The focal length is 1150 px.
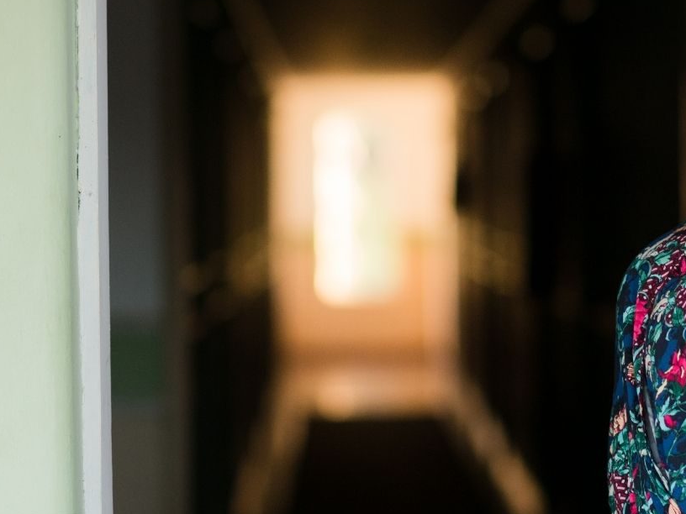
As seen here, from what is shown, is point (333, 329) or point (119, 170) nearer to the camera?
point (119, 170)

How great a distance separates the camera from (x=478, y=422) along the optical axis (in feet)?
25.4

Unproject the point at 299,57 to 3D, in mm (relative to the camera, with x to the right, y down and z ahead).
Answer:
(-340, -1608, 9327)

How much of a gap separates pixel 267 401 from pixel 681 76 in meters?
4.80

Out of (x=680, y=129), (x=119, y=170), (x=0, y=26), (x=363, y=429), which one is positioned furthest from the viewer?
(x=363, y=429)

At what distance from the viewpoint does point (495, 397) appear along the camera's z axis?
709cm

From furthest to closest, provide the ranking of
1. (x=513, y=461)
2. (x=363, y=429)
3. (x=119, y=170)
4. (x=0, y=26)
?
(x=363, y=429)
(x=513, y=461)
(x=119, y=170)
(x=0, y=26)

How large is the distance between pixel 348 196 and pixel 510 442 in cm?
706

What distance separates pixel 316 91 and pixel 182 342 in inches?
354

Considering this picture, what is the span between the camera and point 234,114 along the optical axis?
17.9ft

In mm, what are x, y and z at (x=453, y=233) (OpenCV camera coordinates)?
(1064, -230, 11004)

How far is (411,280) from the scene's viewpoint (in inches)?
504

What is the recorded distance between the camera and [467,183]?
919 cm

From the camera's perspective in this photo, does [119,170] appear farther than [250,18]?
No

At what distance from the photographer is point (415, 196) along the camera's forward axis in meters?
13.0

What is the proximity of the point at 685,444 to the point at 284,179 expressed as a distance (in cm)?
1058

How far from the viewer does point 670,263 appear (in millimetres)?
1341

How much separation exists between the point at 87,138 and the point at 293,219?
414 inches

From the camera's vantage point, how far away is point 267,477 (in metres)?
5.98

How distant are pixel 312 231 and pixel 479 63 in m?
4.88

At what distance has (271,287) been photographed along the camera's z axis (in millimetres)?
8002

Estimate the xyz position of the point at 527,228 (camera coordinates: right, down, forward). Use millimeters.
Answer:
(875, -133, 5394)

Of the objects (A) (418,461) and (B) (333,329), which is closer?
(A) (418,461)
